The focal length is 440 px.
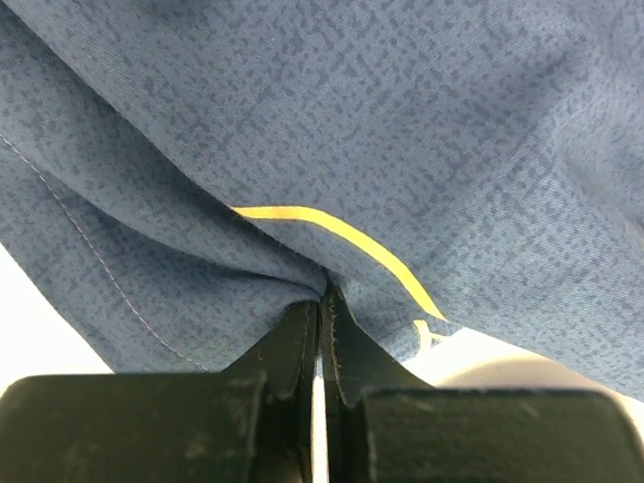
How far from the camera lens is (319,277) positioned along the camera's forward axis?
5.32 inches

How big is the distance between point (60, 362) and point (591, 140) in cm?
20.5

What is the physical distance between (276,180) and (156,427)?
0.268 ft

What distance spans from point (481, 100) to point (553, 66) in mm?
19

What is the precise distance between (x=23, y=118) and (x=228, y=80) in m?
0.053

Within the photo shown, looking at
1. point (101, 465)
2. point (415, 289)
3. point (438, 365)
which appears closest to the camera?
point (101, 465)

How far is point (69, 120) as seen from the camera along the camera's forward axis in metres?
0.108

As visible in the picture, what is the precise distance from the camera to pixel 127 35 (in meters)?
0.093

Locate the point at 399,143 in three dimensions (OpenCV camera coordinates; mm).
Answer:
(19, -24, 106)

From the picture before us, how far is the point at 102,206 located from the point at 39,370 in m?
0.103

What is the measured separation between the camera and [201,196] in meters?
0.123

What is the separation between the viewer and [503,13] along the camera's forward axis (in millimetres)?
97

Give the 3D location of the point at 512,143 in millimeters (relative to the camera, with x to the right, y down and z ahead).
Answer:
(46, -24, 105)

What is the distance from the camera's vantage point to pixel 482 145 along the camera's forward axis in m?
0.106

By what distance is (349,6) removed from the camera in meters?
0.093

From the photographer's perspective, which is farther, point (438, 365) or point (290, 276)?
point (438, 365)

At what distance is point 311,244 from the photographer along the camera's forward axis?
0.389ft

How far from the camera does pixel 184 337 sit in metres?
0.140

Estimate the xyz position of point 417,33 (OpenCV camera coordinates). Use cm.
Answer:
(2.1, -4.6, 9.6)

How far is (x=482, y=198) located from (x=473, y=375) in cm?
12.6

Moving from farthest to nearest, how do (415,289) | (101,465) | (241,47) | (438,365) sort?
(438,365) → (415,289) → (241,47) → (101,465)

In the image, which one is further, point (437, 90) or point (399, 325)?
point (399, 325)

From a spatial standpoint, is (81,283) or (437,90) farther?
(81,283)
